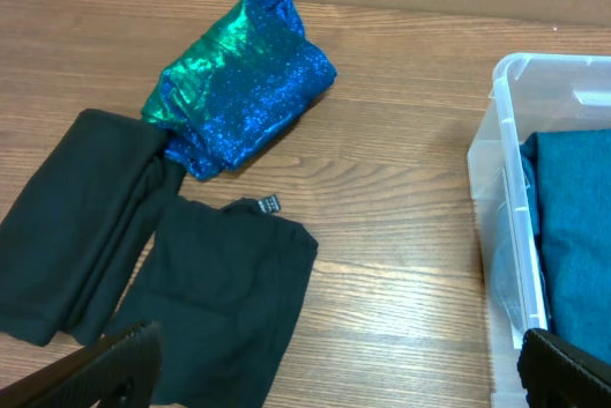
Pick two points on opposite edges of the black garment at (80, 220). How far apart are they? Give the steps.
Physical size ~ 22.8 cm
Endpoints: (18, 337), (134, 121)
Size in pixels = sqrt((134 - 18)**2 + (337 - 121)**2) = 245 px
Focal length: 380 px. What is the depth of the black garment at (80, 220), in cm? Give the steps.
Depth = focal length * physical size / size in pixels = 380 * 22.8 / 245 = 35.4 cm
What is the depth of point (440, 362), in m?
0.373
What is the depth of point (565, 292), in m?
0.335
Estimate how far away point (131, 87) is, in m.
0.484
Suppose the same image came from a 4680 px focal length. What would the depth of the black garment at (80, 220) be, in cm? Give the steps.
Depth = focal length * physical size / size in pixels = 4680 * 22.8 / 245 = 435.5 cm
